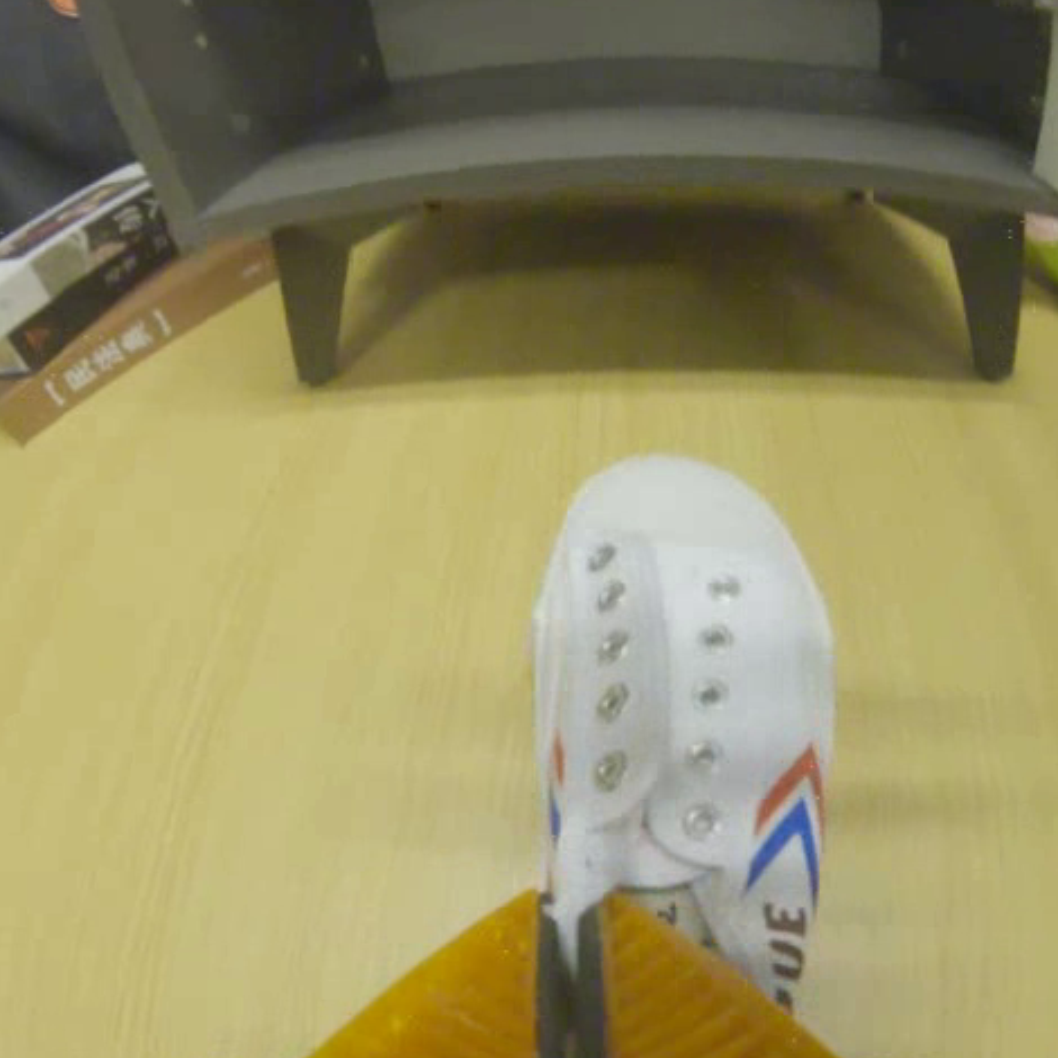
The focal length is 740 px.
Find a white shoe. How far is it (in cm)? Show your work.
Pixel: (676, 620)
Opposite edges: (539, 732), (831, 732)
Apparent size = 831 - 539 = 292 px
Real size ≈ 6.1 cm
Depth = focal length · real size / apparent size = 740 · 6.1 / 292 = 15.5 cm
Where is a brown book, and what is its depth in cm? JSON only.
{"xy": [217, 278], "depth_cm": 41.6}
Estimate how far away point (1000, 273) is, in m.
0.259
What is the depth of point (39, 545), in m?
0.322
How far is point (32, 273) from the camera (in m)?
0.315
